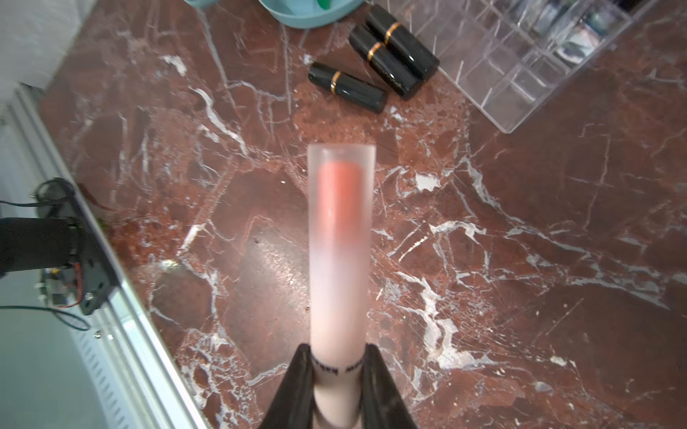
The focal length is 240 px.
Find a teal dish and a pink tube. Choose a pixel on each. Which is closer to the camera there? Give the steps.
Teal dish: pixel (313, 18), depth ≈ 23.8 cm
Pink tube: pixel (337, 319), depth ≈ 7.2 cm
Compare the depths: 7.2 < 23.8
Closer to the camera: pink tube
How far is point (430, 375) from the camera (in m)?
0.204
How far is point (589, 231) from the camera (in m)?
0.177
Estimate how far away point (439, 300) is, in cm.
20.5
